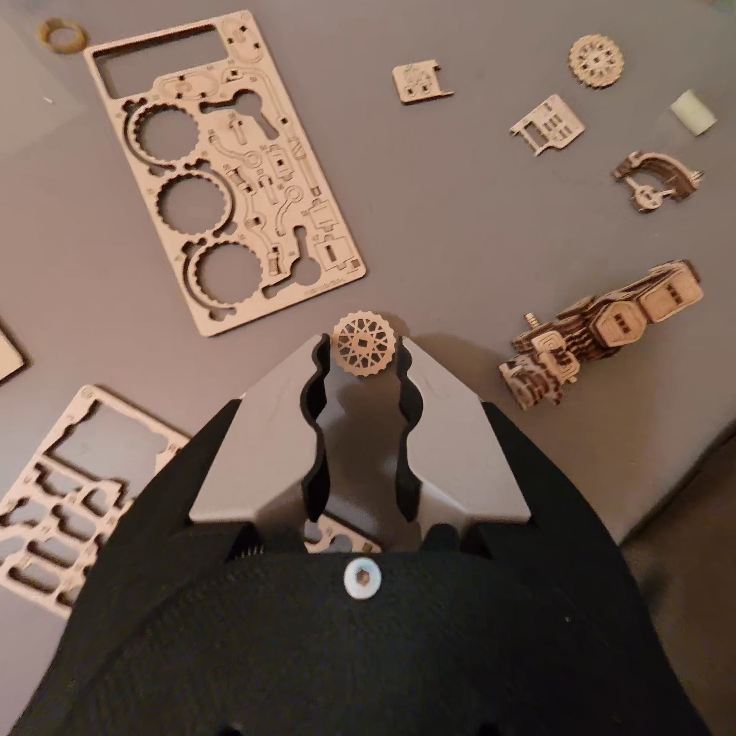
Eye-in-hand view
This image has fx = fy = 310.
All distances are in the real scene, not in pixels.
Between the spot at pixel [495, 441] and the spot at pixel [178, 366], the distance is 15.0 centimeters.
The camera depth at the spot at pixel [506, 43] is 18.8 centimeters.
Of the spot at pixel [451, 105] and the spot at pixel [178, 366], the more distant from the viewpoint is the spot at pixel [451, 105].
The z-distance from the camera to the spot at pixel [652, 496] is 17.1 centimeters.
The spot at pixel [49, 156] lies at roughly 15.9 centimeters from the camera.
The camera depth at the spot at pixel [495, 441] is 8.0 centimeters.
